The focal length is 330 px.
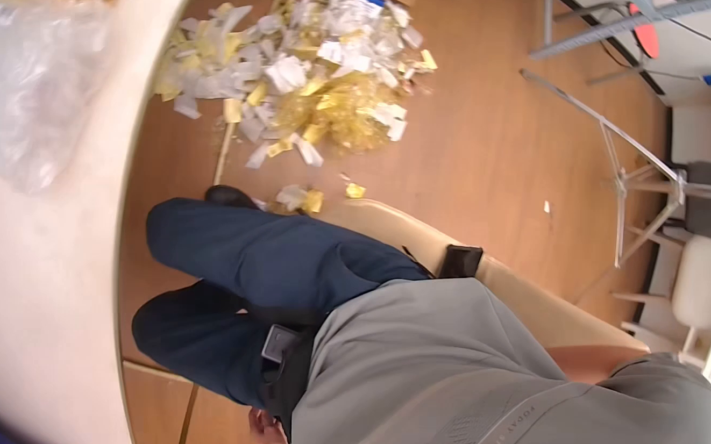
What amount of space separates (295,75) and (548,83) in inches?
42.62

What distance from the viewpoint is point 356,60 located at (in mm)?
806

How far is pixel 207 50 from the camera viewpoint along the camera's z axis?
860 mm

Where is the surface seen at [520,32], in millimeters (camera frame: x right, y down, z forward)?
(684, -818, 1118)

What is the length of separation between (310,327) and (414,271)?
182mm

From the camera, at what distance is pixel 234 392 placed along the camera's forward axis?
514 mm

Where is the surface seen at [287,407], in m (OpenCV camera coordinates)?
(-0.096, 0.245, 0.383)

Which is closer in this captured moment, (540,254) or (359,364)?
(359,364)

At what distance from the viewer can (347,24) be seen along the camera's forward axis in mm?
780

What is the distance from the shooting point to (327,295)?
0.463m

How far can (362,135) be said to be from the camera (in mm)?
945

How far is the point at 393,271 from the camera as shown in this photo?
0.490 metres

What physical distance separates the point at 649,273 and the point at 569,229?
0.995 m

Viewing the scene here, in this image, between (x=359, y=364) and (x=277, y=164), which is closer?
(x=359, y=364)

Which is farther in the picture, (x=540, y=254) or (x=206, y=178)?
(x=540, y=254)

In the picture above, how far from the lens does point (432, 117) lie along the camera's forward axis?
43.51 inches

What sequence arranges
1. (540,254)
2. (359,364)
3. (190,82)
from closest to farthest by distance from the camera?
(359,364), (190,82), (540,254)

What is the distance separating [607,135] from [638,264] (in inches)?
38.94

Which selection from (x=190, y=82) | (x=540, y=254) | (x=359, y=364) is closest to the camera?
(x=359, y=364)

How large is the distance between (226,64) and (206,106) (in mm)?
144

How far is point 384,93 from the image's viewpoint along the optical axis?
0.978 meters

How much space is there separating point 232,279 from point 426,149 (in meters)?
0.850

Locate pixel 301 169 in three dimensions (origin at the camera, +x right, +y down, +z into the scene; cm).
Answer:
(-17.2, -16.5, 102.3)
